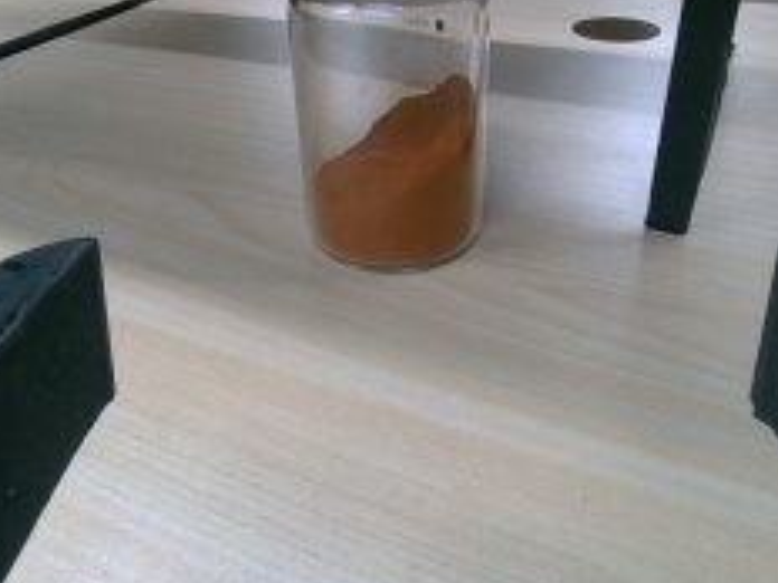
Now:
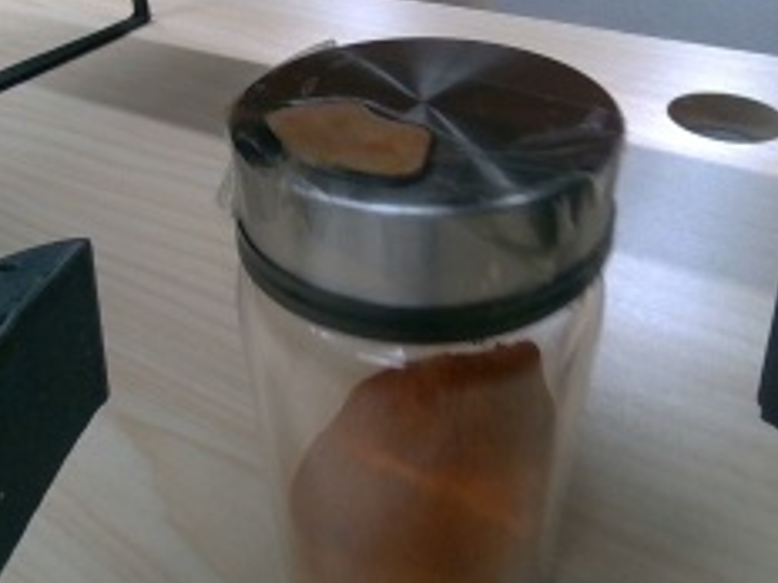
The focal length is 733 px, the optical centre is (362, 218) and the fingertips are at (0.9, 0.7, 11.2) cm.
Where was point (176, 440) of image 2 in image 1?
[228, 198]
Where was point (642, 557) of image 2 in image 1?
[536, 223]
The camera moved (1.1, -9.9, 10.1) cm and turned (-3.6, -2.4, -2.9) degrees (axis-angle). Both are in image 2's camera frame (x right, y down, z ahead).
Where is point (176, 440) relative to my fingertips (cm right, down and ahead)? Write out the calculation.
Same point in image 1: (228, 198)
Lens distortion: small
Corrected for the turn = (228, 198) rotated by (3.6, 2.4, 2.9) degrees = (261, 146)
Disparity in y = 146 - 440 = -294 px
Pixels from centre = 146 - 218 = -72 px
Depth = (focal length * move down - pixels from centre * move ahead) / disparity = (733 * (-9.9) - (-72) * 10.1) / (-294) = (-7256.7 - (-727.2)) / (-294) = -6529.5 / (-294) = 22.2 cm
Right of the camera = (x - centre x) * depth / focal length = (176 - 362) * 22.2 / 733 = -5.6 cm
Down from the camera = (y - centre y) * depth / focal length = (440 - 218) * 22.2 / 733 = 6.7 cm
From the fingertips = (right, down, depth) - fingertips = (-5.6, 6.7, 22.2) - (0.9, 0.7, 11.2) = (-6.5, 6.0, 11.0) cm
Between the fingers? no
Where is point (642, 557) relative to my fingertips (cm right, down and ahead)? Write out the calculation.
Same point in image 1: (536, 223)
Lens distortion: small
Corrected for the turn = (536, 223) rotated by (3.6, 2.4, 2.9) degrees = (570, 186)
Disparity in y = 186 - 557 = -371 px
Pixels from centre = 186 - 218 = -32 px
Depth = (focal length * move down - pixels from centre * move ahead) / disparity = (733 * (-9.9) - (-32) * 10.1) / (-371) = (-7256.7 - (-323.2)) / (-371) = -6933.5 / (-371) = 18.7 cm
Right of the camera: about 7.2 cm
Down from the camera: about 8.8 cm
From the fingertips = (right, down, depth) - fingertips = (7.2, 8.8, 18.7) - (0.9, 0.7, 11.2) = (6.3, 8.1, 7.5) cm
Between the fingers? no
